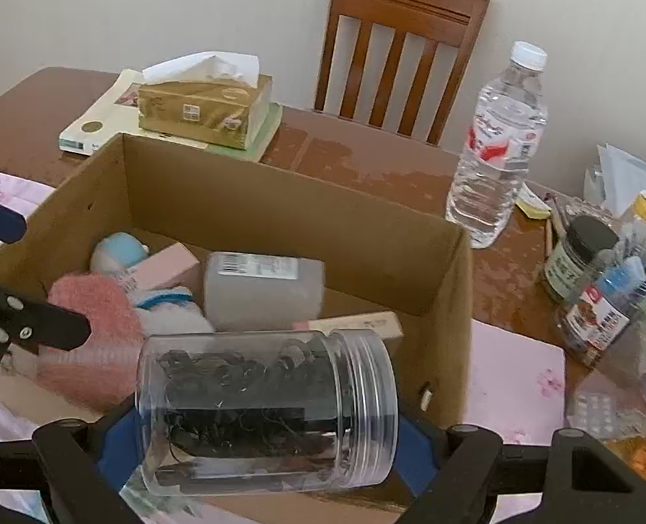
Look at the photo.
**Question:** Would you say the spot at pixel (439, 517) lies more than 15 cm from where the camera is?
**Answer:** No

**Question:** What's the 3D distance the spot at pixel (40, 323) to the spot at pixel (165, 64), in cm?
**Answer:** 40.0 cm

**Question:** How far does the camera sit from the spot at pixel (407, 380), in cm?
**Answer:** 36.4 cm

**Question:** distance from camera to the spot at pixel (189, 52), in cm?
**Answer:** 131.1 cm

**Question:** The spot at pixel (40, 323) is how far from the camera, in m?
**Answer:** 0.163 m

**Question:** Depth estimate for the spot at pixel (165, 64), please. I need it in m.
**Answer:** 0.476 m

